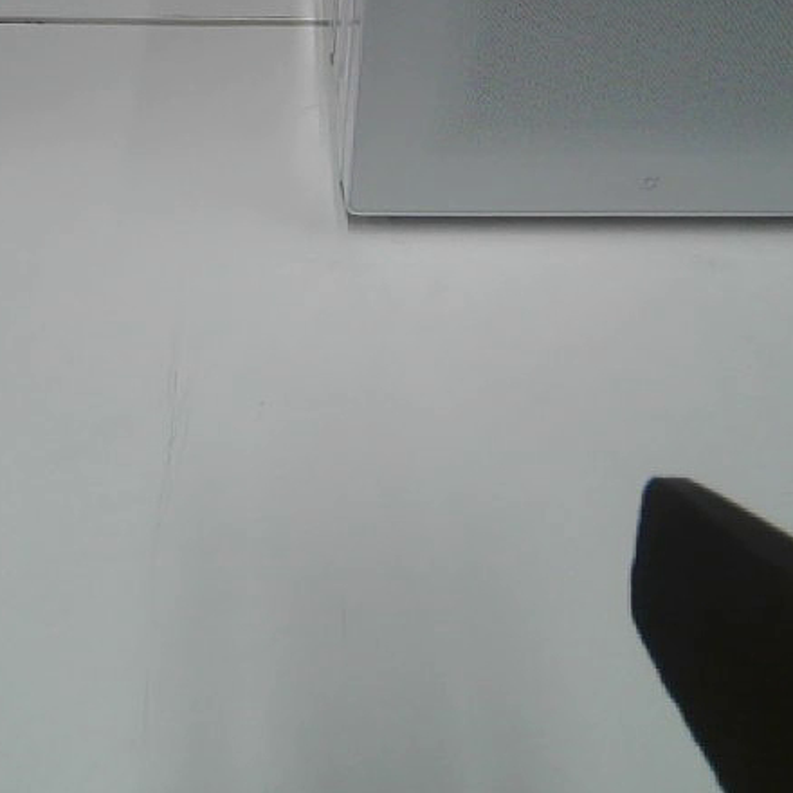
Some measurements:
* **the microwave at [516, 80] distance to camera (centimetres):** 45.5
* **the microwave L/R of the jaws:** right
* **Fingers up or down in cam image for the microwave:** up
